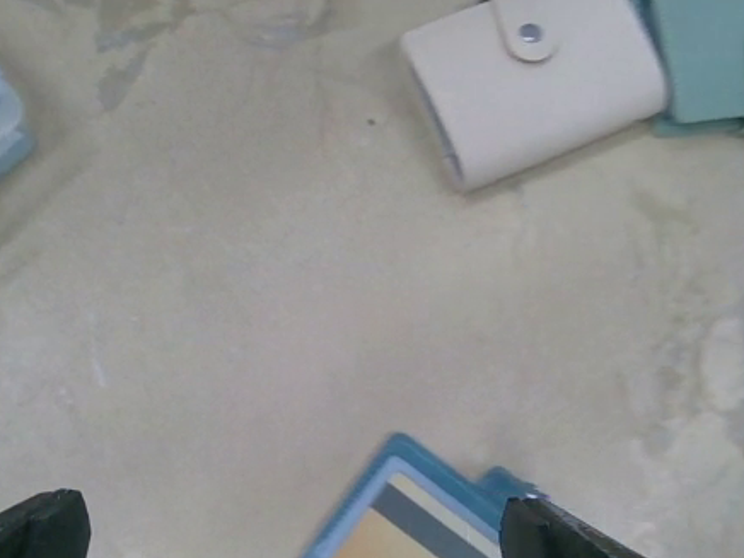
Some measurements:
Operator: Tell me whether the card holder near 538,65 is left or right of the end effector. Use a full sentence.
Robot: From the hand's current position, the card holder near 538,65 is to the right.
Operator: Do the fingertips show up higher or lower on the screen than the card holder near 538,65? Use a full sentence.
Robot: The fingertips are lower in the picture.
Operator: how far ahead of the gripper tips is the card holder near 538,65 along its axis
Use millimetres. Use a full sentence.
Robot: For the fingertips to be even with the card holder near 538,65, the arm must advance 239 millimetres.
